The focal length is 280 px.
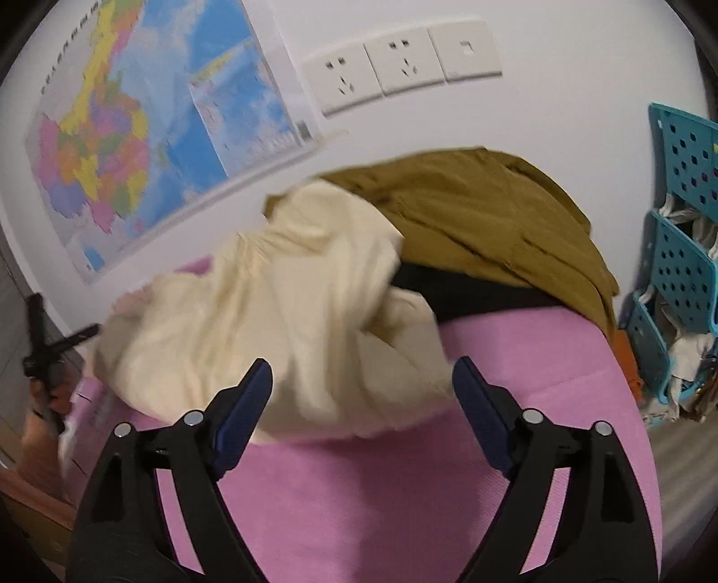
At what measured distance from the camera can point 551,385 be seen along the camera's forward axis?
142 millimetres

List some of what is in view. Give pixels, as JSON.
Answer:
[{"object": "pale cream crumpled cotton garment", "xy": [278, 314]}]

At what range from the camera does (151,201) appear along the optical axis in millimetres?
399

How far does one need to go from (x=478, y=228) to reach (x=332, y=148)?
0.241 meters

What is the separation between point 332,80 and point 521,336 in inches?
14.04

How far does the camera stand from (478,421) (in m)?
0.078

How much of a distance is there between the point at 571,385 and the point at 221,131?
496 millimetres

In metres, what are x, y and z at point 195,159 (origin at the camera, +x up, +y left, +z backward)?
(0.210, 0.269, -0.352)

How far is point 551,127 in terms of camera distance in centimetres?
27.4

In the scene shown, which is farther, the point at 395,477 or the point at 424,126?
the point at 424,126

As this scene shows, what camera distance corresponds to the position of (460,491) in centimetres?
11.5

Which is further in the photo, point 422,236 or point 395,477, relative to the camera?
point 422,236

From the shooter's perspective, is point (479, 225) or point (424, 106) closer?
point (479, 225)

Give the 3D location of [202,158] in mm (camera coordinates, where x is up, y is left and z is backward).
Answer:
(210, 255, -351)

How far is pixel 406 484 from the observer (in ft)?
0.425

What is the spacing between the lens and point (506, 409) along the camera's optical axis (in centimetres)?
7.0

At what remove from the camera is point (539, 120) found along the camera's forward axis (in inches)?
10.73

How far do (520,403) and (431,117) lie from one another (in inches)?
13.20
